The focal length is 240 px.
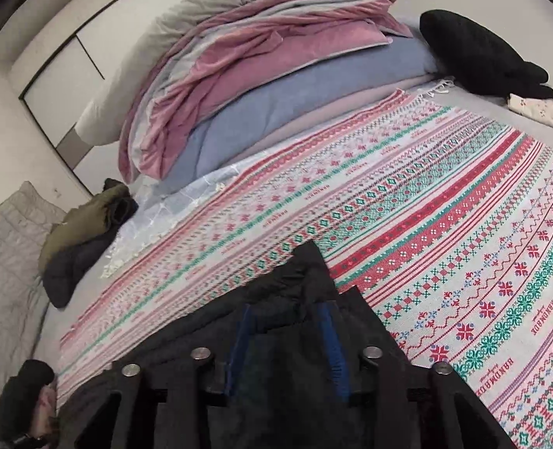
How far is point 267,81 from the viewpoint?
47.8 cm

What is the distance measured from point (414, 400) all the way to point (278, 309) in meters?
0.171

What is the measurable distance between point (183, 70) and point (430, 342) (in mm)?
621

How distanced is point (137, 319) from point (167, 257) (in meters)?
0.136

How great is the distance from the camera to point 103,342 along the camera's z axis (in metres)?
0.349

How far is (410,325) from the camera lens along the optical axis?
16.5cm

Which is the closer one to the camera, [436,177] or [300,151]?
[436,177]

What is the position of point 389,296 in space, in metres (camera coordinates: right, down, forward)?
(0.102, 0.064, 0.194)

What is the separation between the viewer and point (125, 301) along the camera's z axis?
41.0 centimetres

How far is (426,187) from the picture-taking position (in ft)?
0.847

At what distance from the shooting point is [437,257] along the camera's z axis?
19.3 cm

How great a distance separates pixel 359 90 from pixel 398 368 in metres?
0.596

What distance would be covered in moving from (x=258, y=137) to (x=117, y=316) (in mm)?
499

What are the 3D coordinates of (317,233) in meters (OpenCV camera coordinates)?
(0.050, 0.010, 0.291)

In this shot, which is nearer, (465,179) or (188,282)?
(465,179)

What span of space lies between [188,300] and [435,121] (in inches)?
20.71

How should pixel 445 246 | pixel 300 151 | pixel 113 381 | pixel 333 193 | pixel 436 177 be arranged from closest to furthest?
pixel 113 381 → pixel 445 246 → pixel 436 177 → pixel 333 193 → pixel 300 151

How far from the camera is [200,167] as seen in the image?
1.822 feet

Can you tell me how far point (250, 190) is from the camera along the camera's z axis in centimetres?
45.5

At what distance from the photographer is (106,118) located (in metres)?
0.473

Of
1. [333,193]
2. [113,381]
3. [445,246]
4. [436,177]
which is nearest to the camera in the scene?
[113,381]

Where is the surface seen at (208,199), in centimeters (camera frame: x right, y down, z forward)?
(-15.0, -5.7, 51.6)

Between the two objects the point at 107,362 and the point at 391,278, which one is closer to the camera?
the point at 391,278
